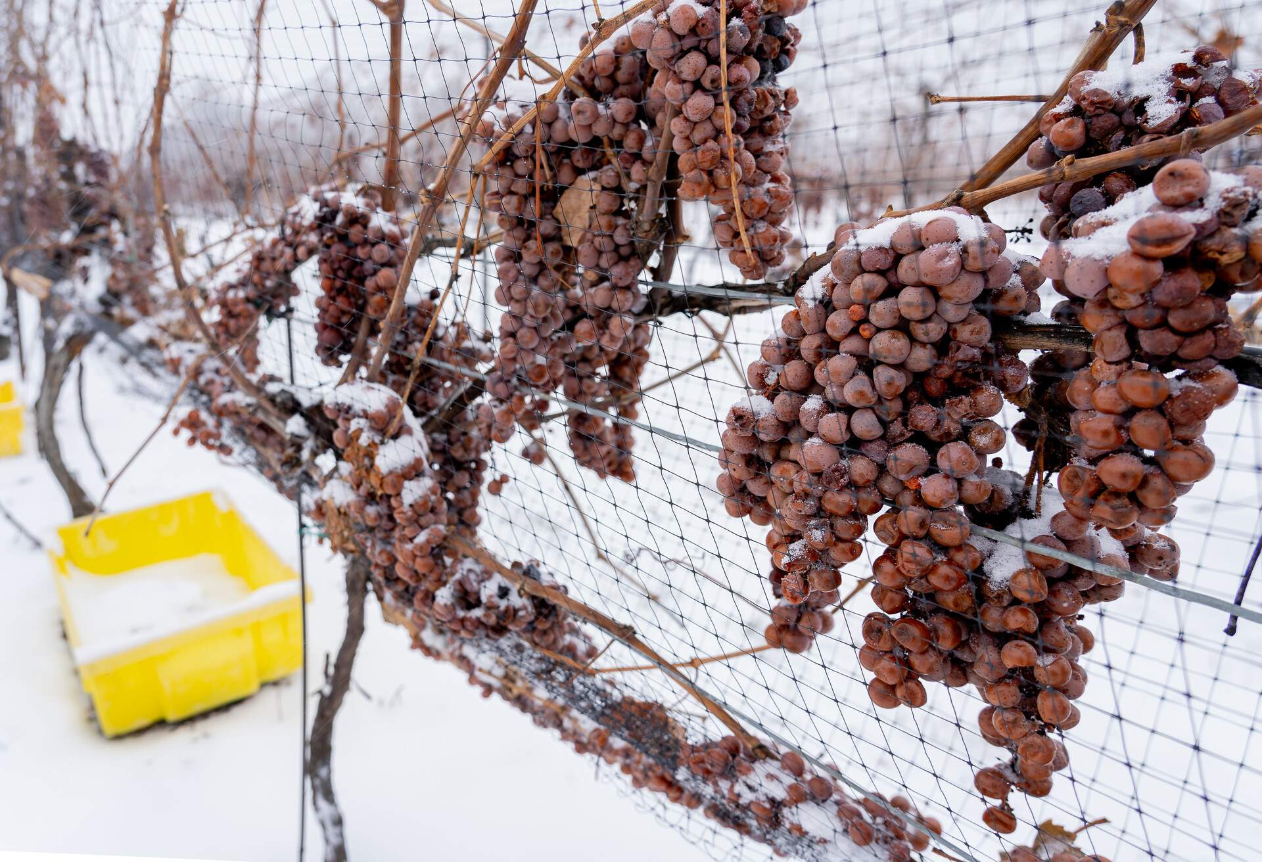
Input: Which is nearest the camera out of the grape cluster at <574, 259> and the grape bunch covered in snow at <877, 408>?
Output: The grape bunch covered in snow.
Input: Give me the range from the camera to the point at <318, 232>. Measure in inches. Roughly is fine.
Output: 21 inches.
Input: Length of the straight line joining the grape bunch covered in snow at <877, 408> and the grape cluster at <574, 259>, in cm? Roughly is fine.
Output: 19 centimeters.
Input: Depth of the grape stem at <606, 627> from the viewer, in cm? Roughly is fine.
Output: 49 centimeters.
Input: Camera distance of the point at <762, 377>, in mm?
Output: 336 millimeters.
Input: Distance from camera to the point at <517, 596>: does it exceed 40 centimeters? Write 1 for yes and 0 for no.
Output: 1
